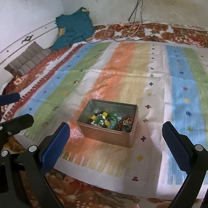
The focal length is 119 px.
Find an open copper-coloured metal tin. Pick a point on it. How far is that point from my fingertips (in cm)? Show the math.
Where the fingertips would meet: at (119, 124), depth ≈ 12.9 cm
Open copper-coloured metal tin: at (107, 136), depth ≈ 26.8 cm
Forward = object depth − fingertip depth = 26.8 − 12.9 = 13.9 cm
Right of the fingertips ≈ -2.7 cm
Down from the fingertips ≈ 6.8 cm
Distance = √(forward² + right² + down²) = √(13.9² + (-2.7)² + 6.8²) = 15.7 cm
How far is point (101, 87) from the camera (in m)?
0.47
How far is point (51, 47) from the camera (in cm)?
91.3
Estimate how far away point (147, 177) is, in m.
0.20
